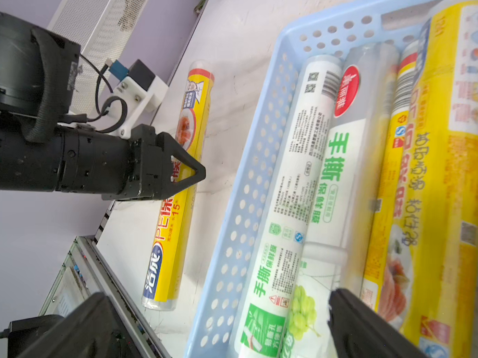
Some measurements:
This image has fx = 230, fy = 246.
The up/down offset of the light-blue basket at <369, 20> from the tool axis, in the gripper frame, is 11 cm up.
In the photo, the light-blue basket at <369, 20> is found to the right of the gripper.
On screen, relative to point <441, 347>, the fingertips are higher.
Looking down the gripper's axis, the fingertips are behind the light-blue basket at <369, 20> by 19 cm.
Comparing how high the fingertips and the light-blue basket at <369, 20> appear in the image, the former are lower.
